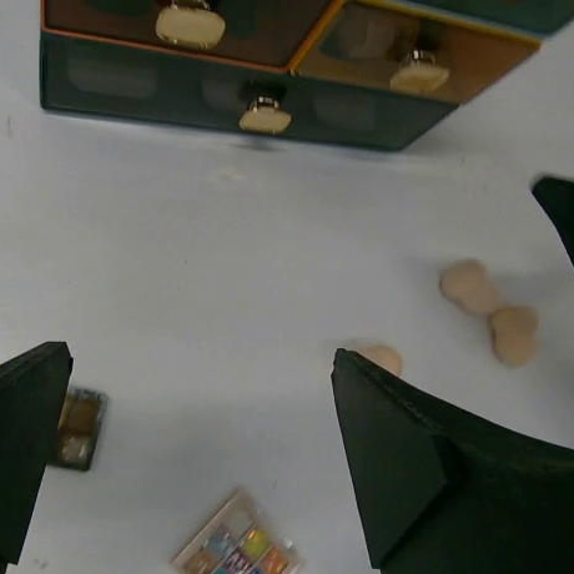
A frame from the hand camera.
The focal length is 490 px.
Question: Camera view: the square multicolour palette at (236,560) left or right of the gripper?
Answer: Right

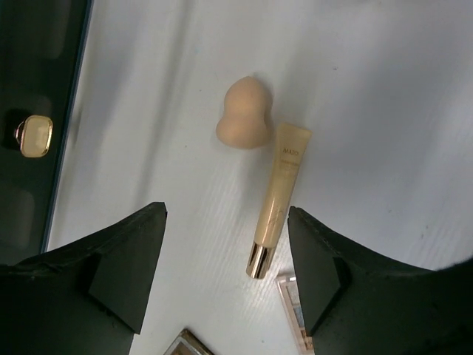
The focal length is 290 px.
Question: Camera view: the beige tube at (278,188) left or right of the gripper?
Answer: Right

